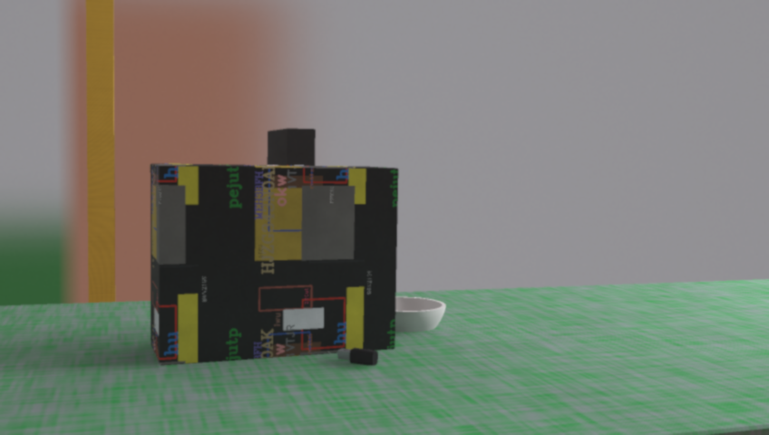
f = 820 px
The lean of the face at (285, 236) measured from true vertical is 0 degrees.
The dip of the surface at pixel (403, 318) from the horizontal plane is 72 degrees.
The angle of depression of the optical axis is 4 degrees.
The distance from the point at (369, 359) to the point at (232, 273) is 0.132m.
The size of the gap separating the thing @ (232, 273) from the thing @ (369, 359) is 0.023m.
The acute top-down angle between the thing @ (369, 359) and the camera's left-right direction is 25 degrees.
